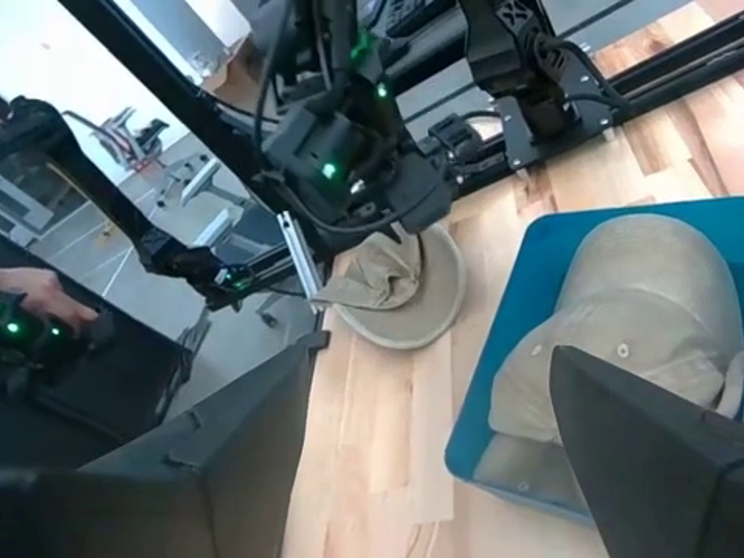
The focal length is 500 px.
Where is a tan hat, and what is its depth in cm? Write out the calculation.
Location: (647, 304)
Edge pixels: (521, 340), (738, 305)
Apparent size = sqrt((738 - 521)^2 + (340 - 305)^2) = 220 px
True size: about 14.9 cm
Depth = focal length * true size / apparent size = 500 * 14.9 / 220 = 33.9 cm
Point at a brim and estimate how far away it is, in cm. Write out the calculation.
Location: (402, 327)
Edge pixels: (367, 338), (460, 258)
Apparent size = sqrt((460 - 367)^2 + (338 - 258)^2) = 123 px
True size: about 13.9 cm
Depth = focal length * true size / apparent size = 500 * 13.9 / 123 = 56.5 cm
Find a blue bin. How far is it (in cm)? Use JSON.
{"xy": [726, 217], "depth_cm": 39.8}
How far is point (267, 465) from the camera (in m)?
0.078
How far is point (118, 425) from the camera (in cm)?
218.0
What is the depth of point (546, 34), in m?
0.539
